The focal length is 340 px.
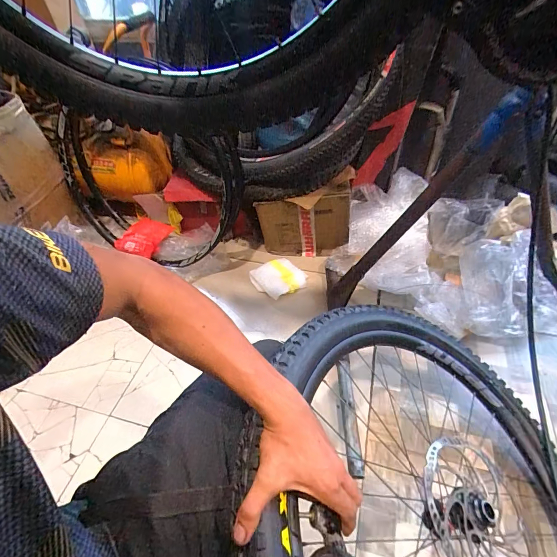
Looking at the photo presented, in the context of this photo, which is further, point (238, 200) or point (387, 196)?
point (387, 196)

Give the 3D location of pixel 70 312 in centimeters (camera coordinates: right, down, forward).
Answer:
(-18.0, 3.0, 29.8)

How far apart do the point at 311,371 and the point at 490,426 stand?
1.701 ft

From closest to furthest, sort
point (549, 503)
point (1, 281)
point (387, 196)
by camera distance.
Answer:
point (1, 281) → point (549, 503) → point (387, 196)

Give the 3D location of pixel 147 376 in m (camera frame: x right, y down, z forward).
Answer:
(-0.345, 0.257, 0.906)

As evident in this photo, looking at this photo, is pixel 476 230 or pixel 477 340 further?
pixel 476 230

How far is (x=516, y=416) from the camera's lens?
705 mm

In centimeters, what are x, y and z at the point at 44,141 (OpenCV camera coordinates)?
(-69.8, -40.9, 102.6)

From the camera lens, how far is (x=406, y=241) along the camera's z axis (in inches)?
45.70

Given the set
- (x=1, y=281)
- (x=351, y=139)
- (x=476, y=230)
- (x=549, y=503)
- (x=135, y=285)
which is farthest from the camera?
(x=476, y=230)

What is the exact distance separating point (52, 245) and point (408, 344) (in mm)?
617

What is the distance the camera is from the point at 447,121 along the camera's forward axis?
1114mm

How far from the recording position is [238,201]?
1090 mm

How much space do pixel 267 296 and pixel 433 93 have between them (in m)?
0.781

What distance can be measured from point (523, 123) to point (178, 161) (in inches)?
37.23

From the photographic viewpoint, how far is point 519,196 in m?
1.034

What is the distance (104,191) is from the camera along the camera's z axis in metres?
1.238

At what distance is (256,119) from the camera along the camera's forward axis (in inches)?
18.98

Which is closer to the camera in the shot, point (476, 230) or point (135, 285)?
point (135, 285)

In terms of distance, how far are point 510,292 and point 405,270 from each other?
0.274 m

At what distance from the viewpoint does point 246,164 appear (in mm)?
1012

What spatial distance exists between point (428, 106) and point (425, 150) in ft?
0.581

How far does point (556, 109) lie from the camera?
140.7 centimetres
